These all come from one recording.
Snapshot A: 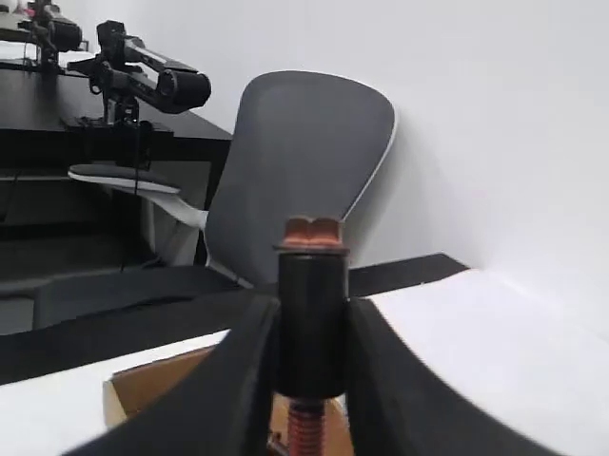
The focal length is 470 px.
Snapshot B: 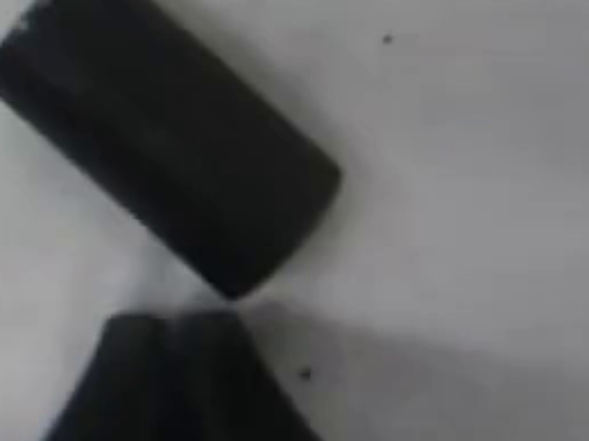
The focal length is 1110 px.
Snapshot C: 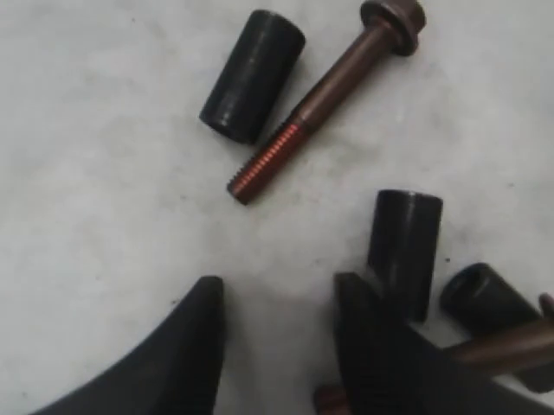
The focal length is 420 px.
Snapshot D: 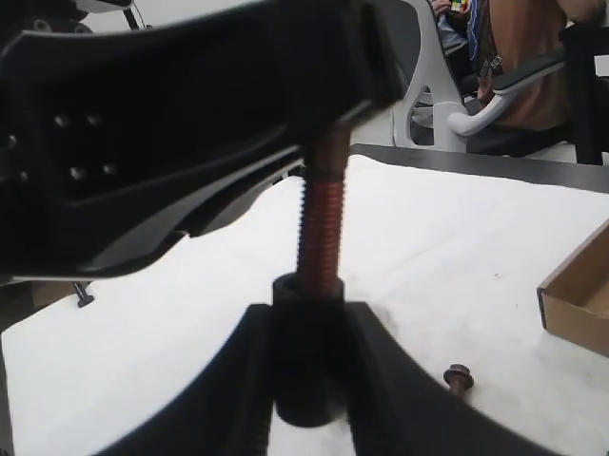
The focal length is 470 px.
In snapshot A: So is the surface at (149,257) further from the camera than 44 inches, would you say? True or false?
True.

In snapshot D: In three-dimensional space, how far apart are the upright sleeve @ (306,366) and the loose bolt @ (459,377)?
Approximately 10.6 inches.

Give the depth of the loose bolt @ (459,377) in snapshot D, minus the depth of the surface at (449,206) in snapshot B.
8.0 inches.

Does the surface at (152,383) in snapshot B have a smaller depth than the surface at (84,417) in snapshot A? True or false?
True.

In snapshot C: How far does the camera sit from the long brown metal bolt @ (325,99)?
Approximately 4.8 inches.

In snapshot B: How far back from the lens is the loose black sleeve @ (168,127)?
Approximately 4.3 inches.

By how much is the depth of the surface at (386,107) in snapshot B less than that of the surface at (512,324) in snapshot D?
9.9 inches.

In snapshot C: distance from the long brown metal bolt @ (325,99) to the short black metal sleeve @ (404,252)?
Approximately 1.9 inches.

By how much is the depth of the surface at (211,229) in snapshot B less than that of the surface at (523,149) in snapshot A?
23.9 inches.

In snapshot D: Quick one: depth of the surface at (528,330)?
Approximately 14.5 inches.

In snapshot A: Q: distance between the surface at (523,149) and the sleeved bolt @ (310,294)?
Approximately 27.6 inches.

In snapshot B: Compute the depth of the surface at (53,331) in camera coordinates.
Approximately 5.0 inches.

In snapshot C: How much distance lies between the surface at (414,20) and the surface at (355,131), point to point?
Approximately 1.4 inches.

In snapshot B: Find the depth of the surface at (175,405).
Approximately 4.3 inches.

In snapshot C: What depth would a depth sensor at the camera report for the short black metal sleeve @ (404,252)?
Approximately 4.6 inches.

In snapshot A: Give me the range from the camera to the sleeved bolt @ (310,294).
Approximately 4.4 inches.

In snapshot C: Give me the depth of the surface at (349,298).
Approximately 4.0 inches.

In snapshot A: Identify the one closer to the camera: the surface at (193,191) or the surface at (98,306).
The surface at (98,306).

